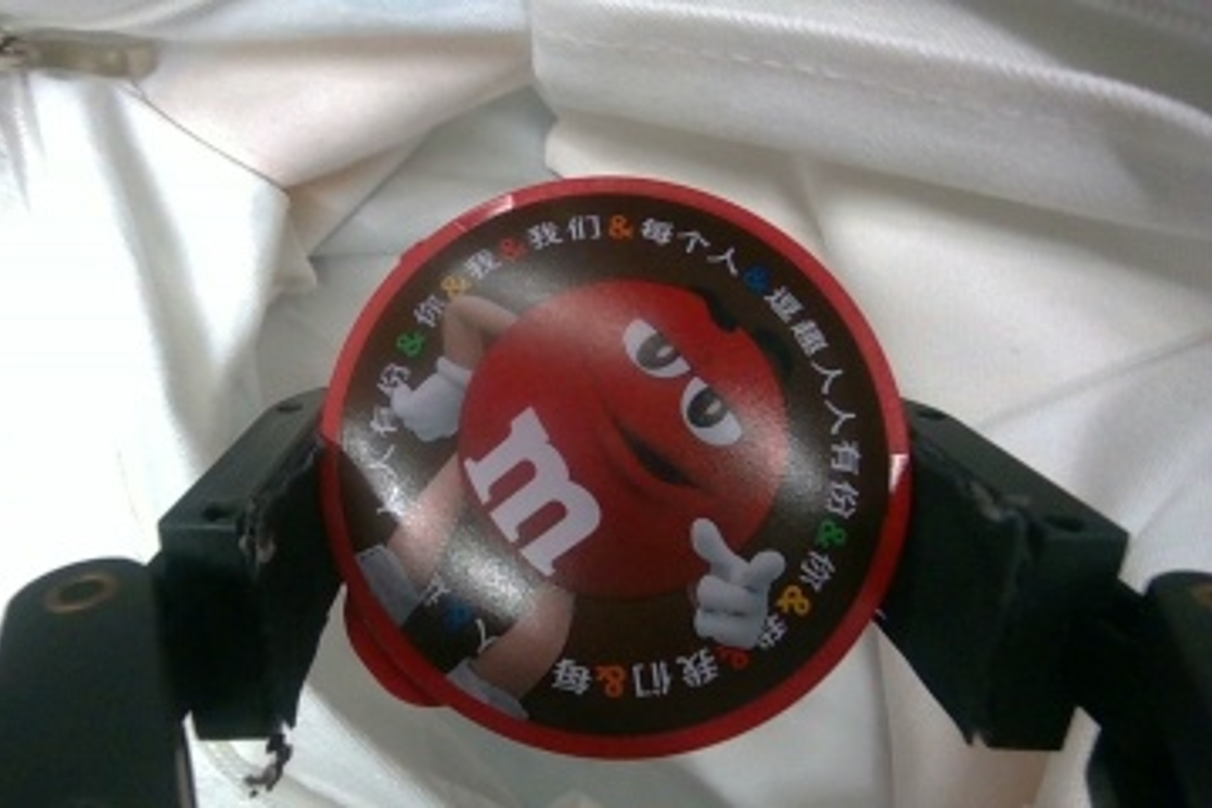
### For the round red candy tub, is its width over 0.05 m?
yes

